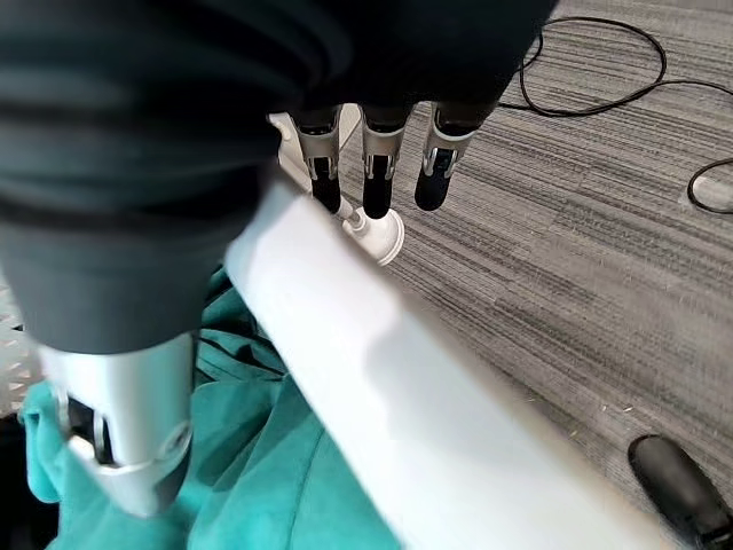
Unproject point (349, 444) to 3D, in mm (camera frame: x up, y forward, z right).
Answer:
(-32, 78, 0)

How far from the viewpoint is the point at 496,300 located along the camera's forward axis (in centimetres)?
58.3

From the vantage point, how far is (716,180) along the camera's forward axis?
1.733 ft

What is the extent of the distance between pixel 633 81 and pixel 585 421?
0.577m

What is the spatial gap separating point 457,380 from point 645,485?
56.7 centimetres

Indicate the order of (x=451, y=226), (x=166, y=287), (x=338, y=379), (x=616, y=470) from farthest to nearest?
(x=451, y=226) → (x=616, y=470) → (x=338, y=379) → (x=166, y=287)

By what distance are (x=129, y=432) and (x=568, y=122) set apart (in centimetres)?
78.0

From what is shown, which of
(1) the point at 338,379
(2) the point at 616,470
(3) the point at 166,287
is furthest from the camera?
(2) the point at 616,470

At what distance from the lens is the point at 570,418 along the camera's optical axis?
505 millimetres

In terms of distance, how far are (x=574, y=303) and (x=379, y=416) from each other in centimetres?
57.6

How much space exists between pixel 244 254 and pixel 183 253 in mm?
36

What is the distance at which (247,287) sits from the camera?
9.0 cm

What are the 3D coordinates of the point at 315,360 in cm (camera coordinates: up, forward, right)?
(-1.5, 8.1, -0.8)

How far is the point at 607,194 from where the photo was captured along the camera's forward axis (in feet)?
1.897

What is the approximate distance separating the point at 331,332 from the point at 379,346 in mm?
11

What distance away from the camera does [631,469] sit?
0.467 meters

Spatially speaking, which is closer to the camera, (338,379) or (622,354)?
(338,379)

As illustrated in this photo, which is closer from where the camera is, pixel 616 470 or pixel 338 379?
pixel 338 379

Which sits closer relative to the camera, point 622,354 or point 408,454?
point 408,454

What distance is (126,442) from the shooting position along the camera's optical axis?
3.65 inches

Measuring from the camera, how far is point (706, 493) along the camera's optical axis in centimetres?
42.2

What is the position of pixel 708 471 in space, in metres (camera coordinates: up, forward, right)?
(-0.219, 0.434, 0.439)

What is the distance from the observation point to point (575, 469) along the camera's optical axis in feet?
0.218
